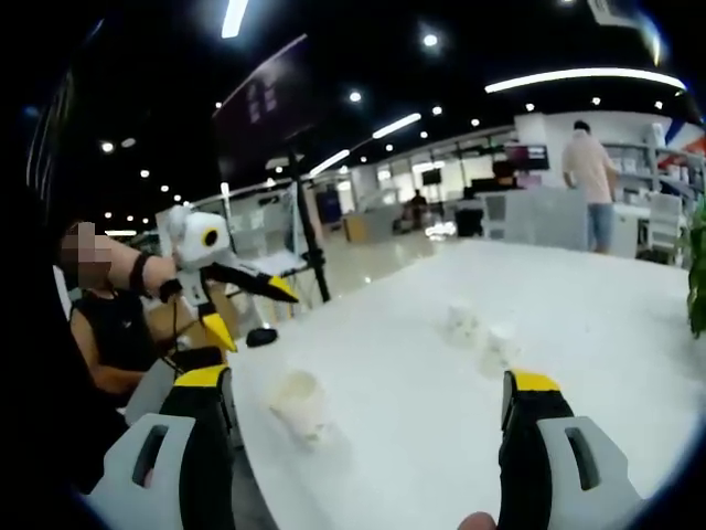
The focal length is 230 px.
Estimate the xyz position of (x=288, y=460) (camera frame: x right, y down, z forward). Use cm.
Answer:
(-10.5, 26.6, 23.3)

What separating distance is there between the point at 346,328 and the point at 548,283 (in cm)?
60.2

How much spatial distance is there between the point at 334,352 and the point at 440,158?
6106 millimetres

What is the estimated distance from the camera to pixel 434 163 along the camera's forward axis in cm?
540.2

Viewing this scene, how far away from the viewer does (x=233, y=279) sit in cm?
29.5

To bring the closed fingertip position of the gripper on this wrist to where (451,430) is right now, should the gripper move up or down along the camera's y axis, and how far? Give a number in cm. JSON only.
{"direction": "down", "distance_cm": 16.0}

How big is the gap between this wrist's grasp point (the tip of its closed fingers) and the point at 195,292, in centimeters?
24.6

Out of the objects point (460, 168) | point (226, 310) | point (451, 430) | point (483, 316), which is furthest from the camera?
point (460, 168)

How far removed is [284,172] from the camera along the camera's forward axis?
18.333ft

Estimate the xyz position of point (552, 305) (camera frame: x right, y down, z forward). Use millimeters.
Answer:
(462, 88, 436)

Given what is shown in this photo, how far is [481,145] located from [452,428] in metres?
6.323

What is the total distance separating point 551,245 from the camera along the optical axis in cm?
82.0

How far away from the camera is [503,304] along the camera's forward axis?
0.516 m

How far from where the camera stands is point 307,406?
22.8cm

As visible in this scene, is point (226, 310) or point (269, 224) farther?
point (269, 224)

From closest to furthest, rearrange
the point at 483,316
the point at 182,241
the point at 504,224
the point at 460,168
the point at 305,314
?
the point at 182,241
the point at 483,316
the point at 305,314
the point at 504,224
the point at 460,168

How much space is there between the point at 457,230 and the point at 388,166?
2.383 m

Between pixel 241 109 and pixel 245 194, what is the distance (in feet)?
17.674

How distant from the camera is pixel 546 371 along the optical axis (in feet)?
0.897

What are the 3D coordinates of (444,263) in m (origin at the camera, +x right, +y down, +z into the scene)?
(0.324, -0.025, 0.914)

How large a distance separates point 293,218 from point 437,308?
18.90 inches

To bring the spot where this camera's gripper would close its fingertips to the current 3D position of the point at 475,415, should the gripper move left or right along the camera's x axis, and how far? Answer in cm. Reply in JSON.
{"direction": "right", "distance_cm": 14.6}

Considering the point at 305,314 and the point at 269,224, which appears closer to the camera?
the point at 305,314

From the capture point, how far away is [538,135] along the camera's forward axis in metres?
3.205

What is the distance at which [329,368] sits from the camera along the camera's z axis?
44.1 centimetres

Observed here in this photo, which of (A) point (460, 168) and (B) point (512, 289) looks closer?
(B) point (512, 289)

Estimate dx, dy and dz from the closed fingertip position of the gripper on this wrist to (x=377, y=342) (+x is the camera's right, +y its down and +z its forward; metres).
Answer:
(0.019, 0.105, 0.370)
